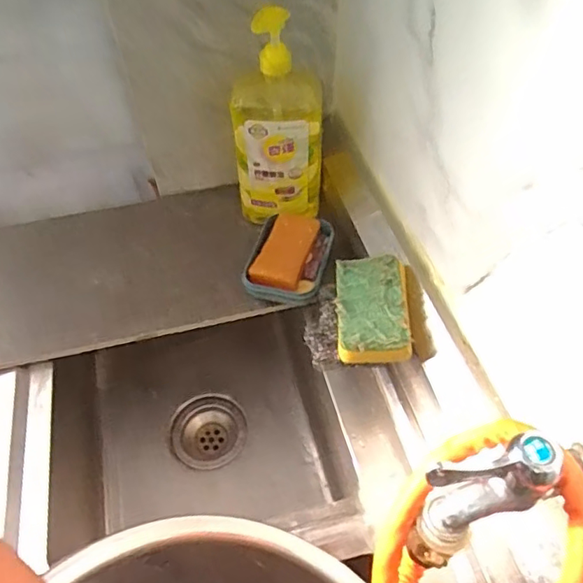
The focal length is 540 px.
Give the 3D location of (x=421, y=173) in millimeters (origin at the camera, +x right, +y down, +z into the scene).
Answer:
(131, -119, 546)

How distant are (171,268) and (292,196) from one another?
191 mm

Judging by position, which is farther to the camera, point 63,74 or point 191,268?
point 63,74

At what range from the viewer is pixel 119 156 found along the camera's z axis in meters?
1.00

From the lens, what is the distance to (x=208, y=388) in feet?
2.83

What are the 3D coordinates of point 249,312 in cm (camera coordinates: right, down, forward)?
(-5.4, 2.7, 68.7)

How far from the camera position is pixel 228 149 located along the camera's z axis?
81.2 cm

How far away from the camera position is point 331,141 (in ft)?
2.67

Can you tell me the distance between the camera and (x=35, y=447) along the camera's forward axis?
622mm

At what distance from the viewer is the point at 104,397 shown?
0.81 metres

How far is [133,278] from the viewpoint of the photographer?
2.326 feet

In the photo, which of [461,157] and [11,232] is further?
[11,232]

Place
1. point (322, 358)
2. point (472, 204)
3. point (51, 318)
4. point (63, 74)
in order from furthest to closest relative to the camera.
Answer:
point (63, 74) > point (51, 318) > point (322, 358) > point (472, 204)

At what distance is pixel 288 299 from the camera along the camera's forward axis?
67.0 centimetres

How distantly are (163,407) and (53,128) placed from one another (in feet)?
1.70

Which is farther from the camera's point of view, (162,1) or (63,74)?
(63,74)

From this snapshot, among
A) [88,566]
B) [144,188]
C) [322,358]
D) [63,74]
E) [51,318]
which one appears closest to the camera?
[88,566]

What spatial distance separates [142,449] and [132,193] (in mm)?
513

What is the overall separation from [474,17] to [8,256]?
66.6 cm

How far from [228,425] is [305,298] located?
288mm

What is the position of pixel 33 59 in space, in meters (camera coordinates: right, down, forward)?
(-0.394, -0.353, 0.801)

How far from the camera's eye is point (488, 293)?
1.562 ft

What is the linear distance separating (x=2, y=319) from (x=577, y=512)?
64.7cm
